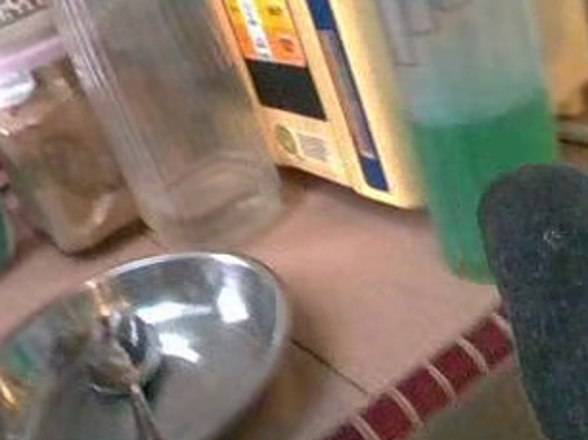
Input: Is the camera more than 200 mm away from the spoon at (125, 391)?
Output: Yes.
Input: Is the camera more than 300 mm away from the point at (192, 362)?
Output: Yes.
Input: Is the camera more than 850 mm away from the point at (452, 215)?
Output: No.
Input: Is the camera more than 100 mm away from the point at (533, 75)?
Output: Yes.
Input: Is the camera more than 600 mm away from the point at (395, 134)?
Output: No.
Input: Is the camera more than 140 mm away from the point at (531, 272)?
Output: No.
